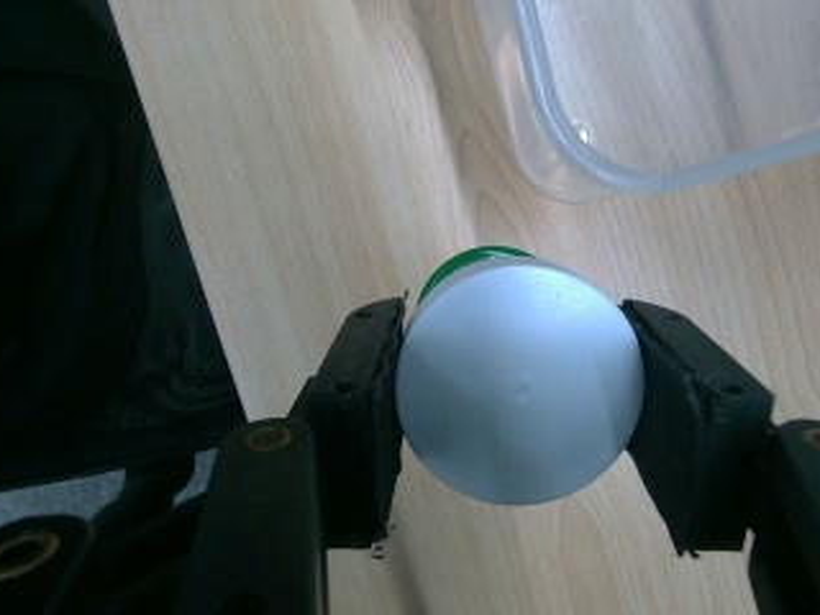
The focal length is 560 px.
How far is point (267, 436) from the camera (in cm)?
6.9
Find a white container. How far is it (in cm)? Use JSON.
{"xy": [670, 96], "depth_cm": 25.0}
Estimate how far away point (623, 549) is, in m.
0.27
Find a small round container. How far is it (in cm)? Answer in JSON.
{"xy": [521, 370], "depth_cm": 8.3}
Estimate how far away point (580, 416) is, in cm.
8.4
